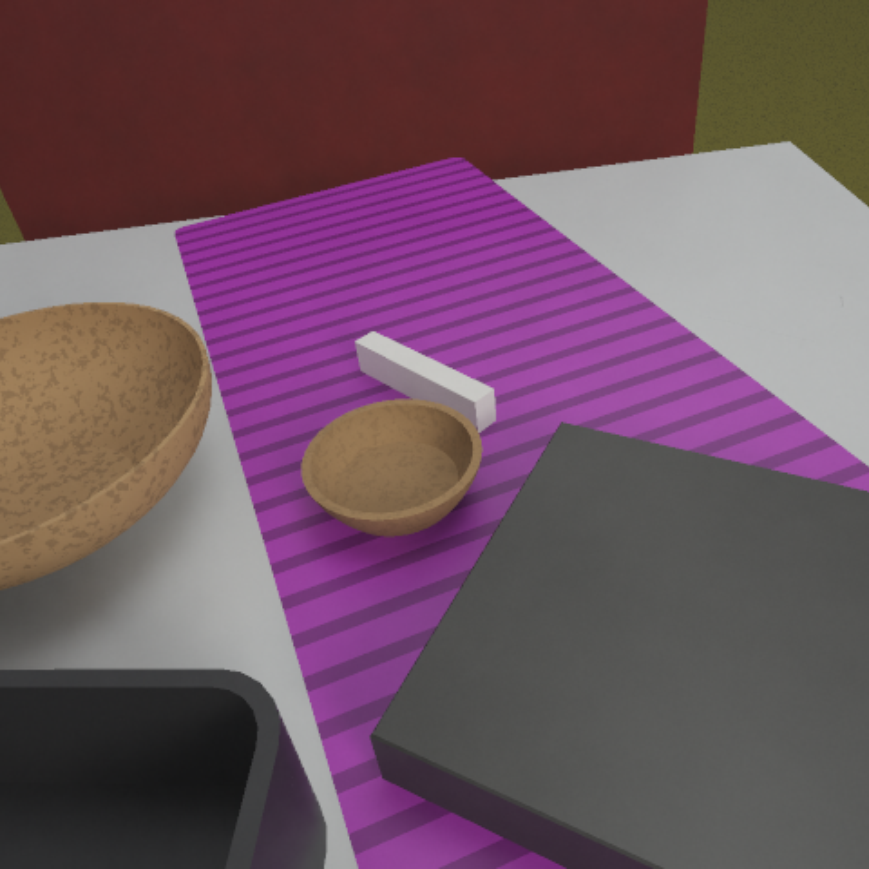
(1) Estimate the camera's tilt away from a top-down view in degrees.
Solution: 51°
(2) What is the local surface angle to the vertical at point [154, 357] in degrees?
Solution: 35°
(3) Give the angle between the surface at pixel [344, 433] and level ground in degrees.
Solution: 67°
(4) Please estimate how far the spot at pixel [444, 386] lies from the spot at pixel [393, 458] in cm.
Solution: 4.3 centimeters
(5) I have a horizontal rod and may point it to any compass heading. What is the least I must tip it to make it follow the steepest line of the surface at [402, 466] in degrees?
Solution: 0°
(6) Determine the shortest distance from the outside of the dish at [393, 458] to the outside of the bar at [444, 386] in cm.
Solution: 1.2 centimeters
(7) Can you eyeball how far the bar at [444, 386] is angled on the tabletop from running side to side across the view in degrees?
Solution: 45°
